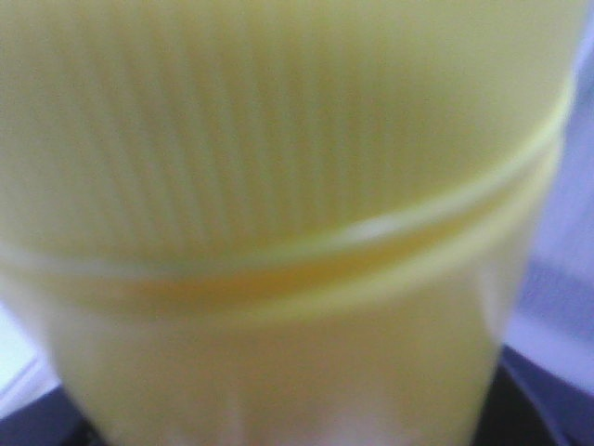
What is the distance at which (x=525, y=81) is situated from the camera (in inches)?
9.62

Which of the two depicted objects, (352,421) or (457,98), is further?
(457,98)

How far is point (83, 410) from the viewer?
50 mm

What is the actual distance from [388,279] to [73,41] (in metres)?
0.085

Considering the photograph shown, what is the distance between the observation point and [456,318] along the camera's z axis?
152mm

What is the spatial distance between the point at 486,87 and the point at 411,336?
216 millimetres

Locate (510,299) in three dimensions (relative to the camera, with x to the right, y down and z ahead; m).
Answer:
(0.134, 0.054, 0.285)

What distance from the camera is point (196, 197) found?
0.319ft

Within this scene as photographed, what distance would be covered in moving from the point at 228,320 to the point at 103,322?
2.8cm

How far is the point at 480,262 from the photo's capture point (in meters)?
0.218

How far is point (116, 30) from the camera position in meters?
0.089

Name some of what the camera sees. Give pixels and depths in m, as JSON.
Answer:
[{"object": "ribbed yellow bottle", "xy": [279, 186], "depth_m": 0.104}]

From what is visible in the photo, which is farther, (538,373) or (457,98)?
(457,98)

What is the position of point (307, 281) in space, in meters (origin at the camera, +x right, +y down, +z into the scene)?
(0.003, 0.015, 0.100)

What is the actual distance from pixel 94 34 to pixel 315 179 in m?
0.055

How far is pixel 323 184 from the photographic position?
11.1cm

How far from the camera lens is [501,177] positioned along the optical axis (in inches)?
9.63

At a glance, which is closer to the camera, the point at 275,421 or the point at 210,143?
the point at 275,421
